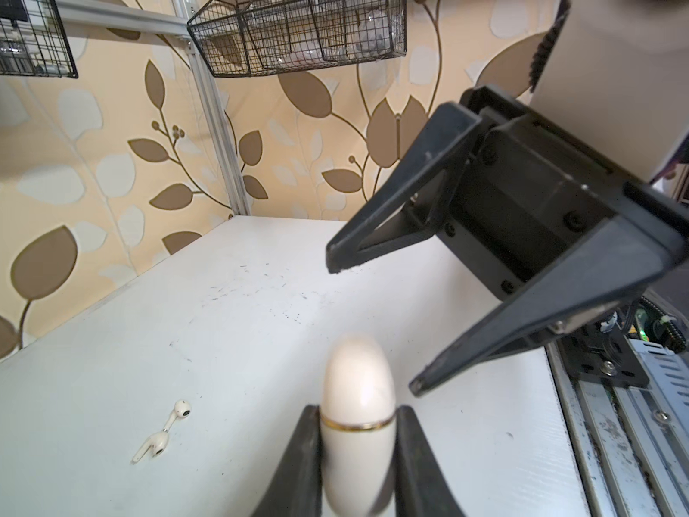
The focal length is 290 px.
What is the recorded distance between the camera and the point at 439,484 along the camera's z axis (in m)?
0.06

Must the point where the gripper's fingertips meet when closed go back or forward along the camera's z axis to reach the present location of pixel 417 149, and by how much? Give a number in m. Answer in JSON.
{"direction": "forward", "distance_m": 0.022}

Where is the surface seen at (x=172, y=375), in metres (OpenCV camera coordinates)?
(-0.212, 0.135, 0.370)

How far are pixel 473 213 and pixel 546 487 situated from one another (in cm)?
23.0

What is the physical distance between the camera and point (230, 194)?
842 millimetres

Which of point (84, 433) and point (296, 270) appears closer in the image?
point (84, 433)

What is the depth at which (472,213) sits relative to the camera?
146mm

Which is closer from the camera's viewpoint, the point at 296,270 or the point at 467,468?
the point at 467,468

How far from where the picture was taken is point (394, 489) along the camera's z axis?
7.9cm

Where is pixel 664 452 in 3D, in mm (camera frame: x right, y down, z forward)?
(269, 152, 227)

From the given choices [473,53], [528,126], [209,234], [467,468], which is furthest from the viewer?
[209,234]

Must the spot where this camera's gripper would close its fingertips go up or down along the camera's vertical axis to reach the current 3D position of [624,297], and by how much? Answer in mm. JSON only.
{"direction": "up", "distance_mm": 40}

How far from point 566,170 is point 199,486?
1.109ft

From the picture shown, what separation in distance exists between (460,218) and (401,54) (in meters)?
0.49

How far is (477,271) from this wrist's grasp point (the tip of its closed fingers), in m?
0.10

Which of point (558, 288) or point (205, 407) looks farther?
point (205, 407)

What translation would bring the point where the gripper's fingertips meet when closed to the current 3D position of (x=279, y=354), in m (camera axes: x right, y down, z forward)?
(-0.087, 0.064, 0.282)

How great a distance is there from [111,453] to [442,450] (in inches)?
12.65

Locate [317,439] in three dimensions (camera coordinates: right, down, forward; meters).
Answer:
(-0.007, 0.046, 0.080)

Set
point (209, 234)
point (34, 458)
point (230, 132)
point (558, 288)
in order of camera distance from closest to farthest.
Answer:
1. point (558, 288)
2. point (34, 458)
3. point (209, 234)
4. point (230, 132)

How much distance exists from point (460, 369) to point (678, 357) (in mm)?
400

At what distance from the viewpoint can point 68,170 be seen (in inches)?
20.11

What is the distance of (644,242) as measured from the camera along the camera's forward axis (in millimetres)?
79

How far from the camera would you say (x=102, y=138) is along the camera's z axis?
551 millimetres

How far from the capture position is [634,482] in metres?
0.22

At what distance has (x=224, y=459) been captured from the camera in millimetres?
276
